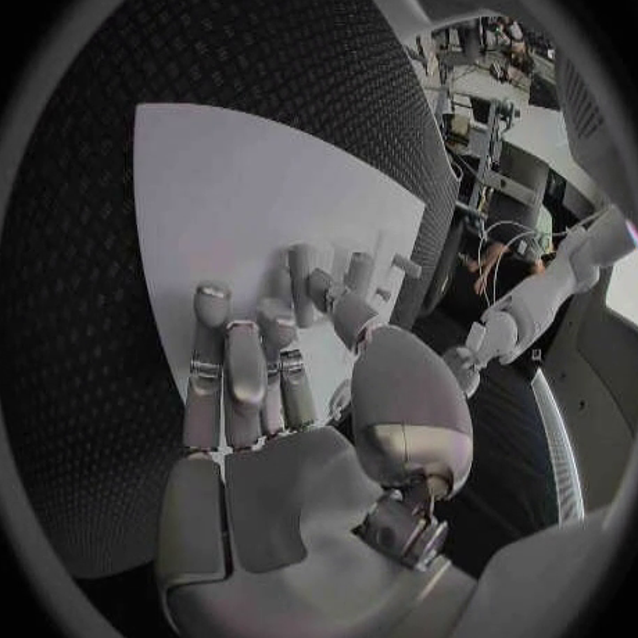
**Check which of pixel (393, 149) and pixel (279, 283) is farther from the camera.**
Pixel (393, 149)

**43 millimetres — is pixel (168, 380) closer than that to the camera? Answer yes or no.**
No

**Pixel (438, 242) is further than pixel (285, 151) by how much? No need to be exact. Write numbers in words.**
Three hundred ninety millimetres

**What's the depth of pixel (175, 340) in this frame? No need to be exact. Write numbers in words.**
Ninety-six millimetres

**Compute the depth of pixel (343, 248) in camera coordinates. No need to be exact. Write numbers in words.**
One hundred seventy-five millimetres

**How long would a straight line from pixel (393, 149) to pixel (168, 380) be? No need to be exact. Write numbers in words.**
Two hundred seventy-nine millimetres

